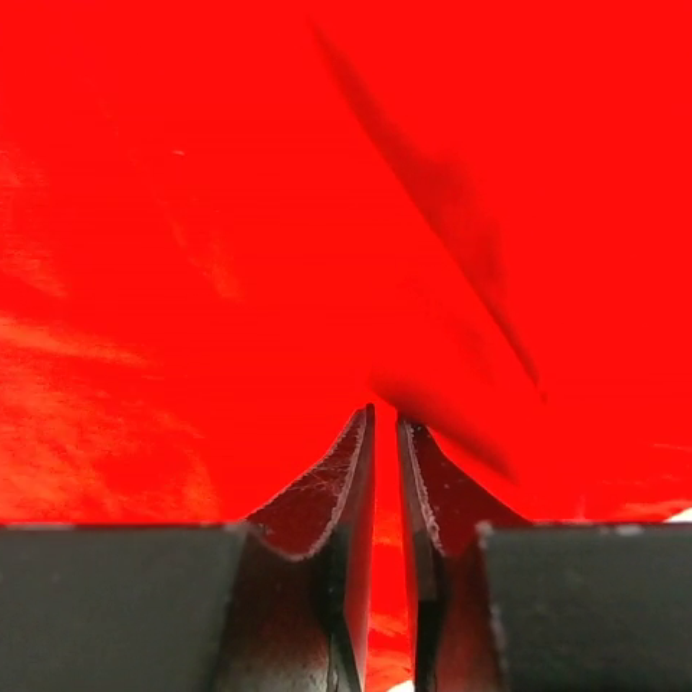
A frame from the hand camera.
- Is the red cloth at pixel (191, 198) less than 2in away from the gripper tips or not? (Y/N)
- N
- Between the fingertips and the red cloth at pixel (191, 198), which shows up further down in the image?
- the fingertips
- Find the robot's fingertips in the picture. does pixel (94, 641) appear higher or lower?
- lower
